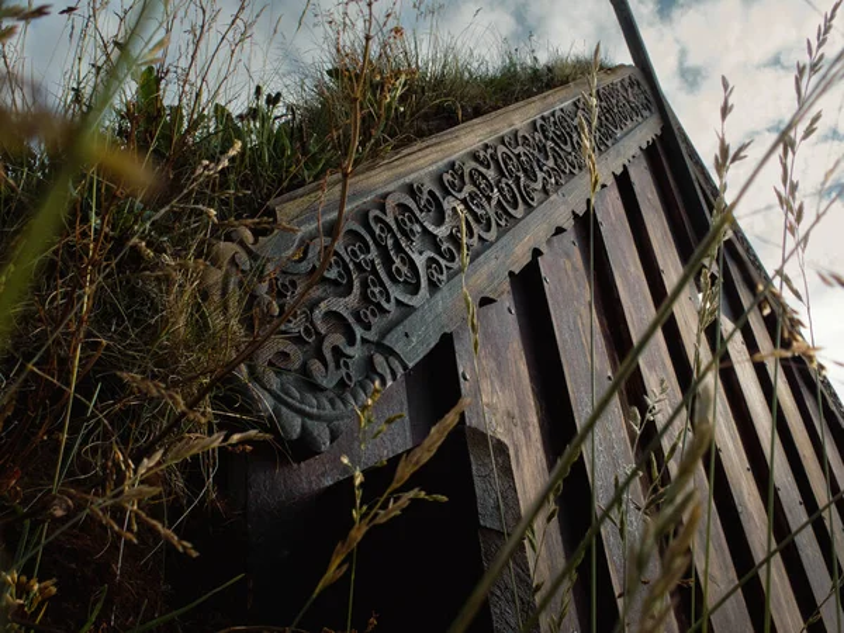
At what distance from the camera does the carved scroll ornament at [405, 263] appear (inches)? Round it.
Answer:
It's roughly 168 in from the lens.
